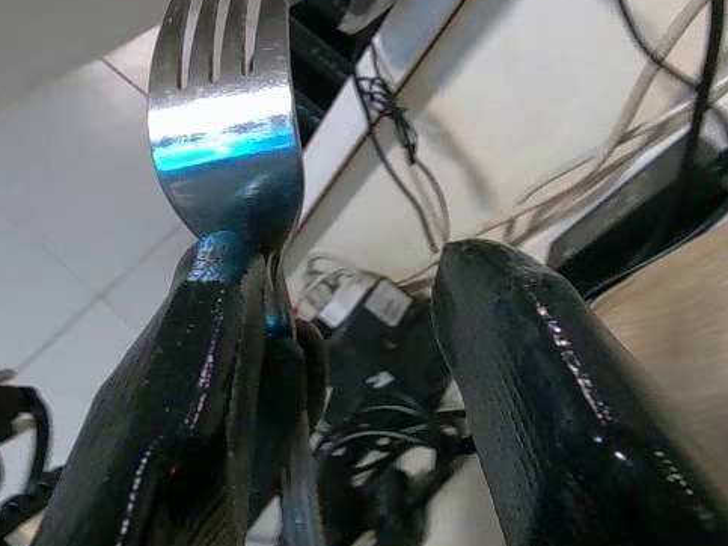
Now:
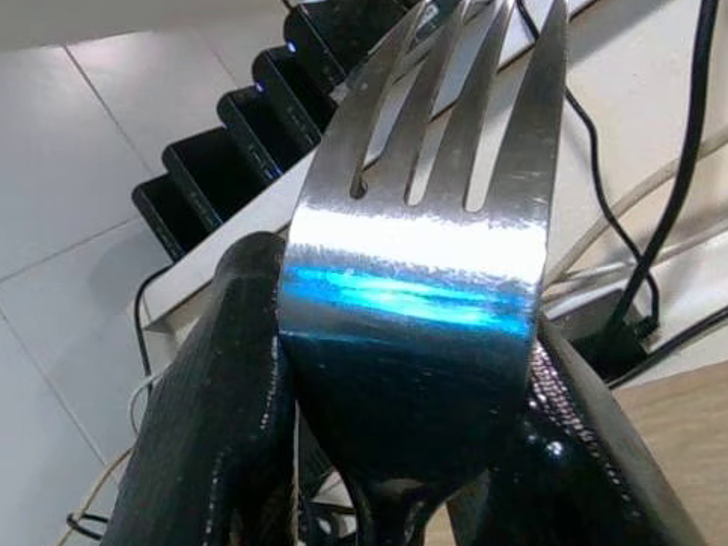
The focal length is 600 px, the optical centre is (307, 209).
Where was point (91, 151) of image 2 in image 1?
hidden
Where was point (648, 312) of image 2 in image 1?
[725, 146]
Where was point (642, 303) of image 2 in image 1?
[718, 138]
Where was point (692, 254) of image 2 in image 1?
out of view
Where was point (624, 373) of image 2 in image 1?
[712, 215]
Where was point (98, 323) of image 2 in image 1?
hidden
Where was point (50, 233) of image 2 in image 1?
[141, 233]
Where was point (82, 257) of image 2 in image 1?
[175, 246]
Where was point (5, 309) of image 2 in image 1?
[123, 311]
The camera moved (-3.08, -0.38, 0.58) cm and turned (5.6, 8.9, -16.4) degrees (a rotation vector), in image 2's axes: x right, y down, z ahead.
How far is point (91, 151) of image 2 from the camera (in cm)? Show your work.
In image 1: hidden, so can't triangulate
Depth by eye ~ 84.5 cm
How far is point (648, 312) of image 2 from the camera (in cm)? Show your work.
In image 1: (725, 146)
Lens distortion: small
With the camera's turn undone = (725, 146) rotated by (-5.6, -8.9, 16.4) degrees = (594, 305)
Shift in x = 594 - 648 = -54 px
Pixels from centre = 594 - 307 = 287 px
Depth = (focal length * move right - pixels from centre * move ahead) / shift = (600 * (-3.08) - 287 * 0.58) / (-54) = (-1848 - 166.46) / (-54) = -2014.46 / (-54) = 37.3 cm
